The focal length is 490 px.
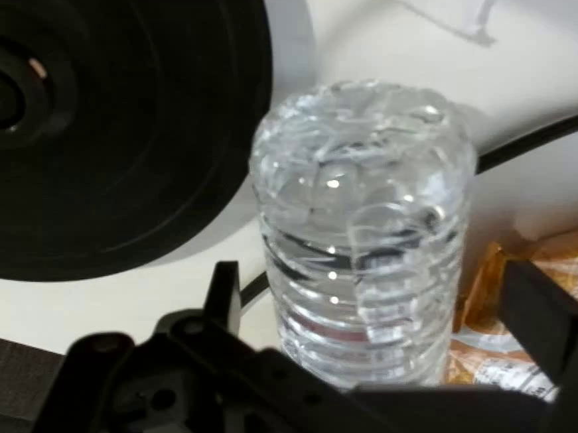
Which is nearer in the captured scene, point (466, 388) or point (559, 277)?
point (466, 388)

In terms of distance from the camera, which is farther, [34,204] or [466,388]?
[34,204]

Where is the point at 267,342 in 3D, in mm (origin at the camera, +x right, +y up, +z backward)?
(-10, -61, -233)

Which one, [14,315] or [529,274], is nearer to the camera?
[529,274]

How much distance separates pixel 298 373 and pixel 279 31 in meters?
0.109

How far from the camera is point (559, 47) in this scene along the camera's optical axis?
174 mm

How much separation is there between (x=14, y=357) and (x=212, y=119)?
24.17 inches

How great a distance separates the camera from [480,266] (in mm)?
203

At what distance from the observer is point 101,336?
0.107 m

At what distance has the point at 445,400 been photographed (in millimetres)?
93

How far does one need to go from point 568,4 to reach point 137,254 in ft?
0.557

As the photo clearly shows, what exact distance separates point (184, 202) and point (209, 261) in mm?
43

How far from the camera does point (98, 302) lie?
0.663 ft

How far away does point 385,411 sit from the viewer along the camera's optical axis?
0.089 meters

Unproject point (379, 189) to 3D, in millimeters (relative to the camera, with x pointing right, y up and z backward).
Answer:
(24, 7, -128)

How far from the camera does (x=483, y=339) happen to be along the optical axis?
0.211m

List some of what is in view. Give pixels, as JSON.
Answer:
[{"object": "clear ribbed plastic bottle", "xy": [363, 201]}]

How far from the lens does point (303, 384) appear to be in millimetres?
88
